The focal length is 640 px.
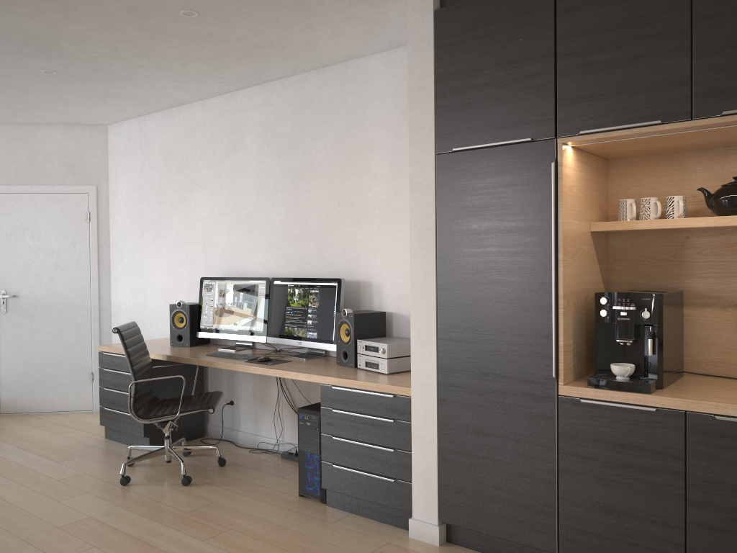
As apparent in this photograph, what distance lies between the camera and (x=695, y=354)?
9.61 feet

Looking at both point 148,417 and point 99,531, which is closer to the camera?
point 99,531

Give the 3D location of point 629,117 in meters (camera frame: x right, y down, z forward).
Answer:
(1.03, -0.63, 2.52)

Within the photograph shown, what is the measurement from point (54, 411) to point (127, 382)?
5.62 ft

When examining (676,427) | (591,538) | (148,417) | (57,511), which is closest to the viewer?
(676,427)

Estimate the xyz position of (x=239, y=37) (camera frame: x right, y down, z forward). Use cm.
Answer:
(-75, -139, 372)

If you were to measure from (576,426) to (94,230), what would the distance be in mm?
4902

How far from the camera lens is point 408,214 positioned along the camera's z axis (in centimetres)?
390

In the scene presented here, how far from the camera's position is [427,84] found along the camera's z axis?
3089mm

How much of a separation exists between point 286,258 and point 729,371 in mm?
2848

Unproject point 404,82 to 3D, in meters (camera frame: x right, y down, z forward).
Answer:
(0.22, -1.19, 3.90)

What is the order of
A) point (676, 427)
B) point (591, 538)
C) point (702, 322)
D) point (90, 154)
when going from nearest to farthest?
point (676, 427) → point (591, 538) → point (702, 322) → point (90, 154)

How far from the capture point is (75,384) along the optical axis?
601cm

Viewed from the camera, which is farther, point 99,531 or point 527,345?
point 99,531

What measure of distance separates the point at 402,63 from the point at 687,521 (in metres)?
2.86

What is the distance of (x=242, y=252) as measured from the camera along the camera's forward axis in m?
4.86

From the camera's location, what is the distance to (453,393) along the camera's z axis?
3.05m

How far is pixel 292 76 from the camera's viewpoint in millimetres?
4489

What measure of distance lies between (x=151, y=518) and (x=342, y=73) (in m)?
2.93

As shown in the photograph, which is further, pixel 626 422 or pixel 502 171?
pixel 502 171

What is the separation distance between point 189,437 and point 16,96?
117 inches

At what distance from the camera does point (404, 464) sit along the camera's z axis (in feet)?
10.6

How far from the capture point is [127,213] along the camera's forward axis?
5.83 meters
